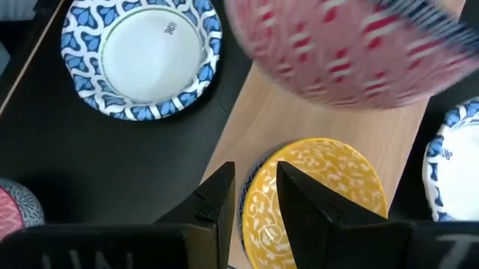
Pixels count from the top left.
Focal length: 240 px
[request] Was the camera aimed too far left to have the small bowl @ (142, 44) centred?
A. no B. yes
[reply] A
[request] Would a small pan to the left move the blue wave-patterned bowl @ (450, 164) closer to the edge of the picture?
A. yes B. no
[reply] A
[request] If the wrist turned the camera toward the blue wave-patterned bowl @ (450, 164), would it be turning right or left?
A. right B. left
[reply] A
